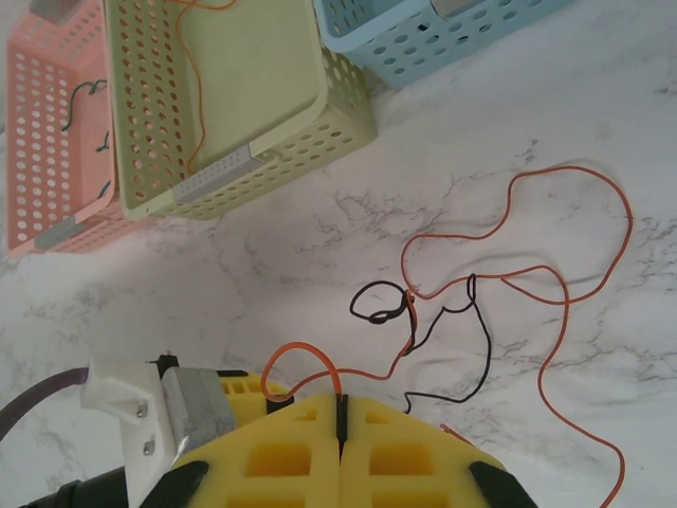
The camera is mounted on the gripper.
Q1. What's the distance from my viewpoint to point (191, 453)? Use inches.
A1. I'd estimate 2.7 in.

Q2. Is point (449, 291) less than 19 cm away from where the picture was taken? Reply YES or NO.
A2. NO

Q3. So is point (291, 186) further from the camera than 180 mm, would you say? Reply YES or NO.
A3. YES

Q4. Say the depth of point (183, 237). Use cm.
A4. Approximately 42.6 cm.

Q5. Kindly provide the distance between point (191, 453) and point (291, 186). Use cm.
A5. That's roughly 30.3 cm.

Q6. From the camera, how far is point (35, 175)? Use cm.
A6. Roughly 49.6 cm.

